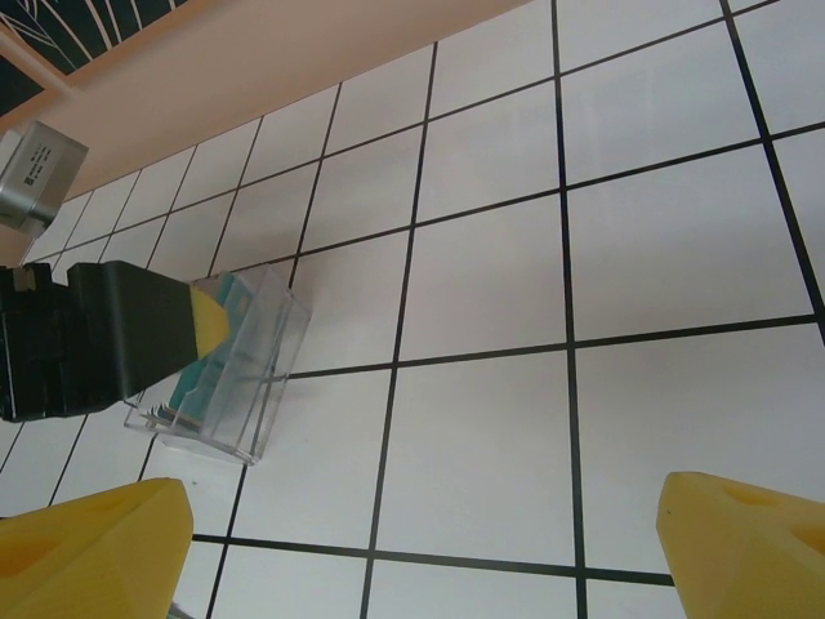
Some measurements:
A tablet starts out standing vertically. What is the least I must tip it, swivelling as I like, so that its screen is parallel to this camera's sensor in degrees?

49°

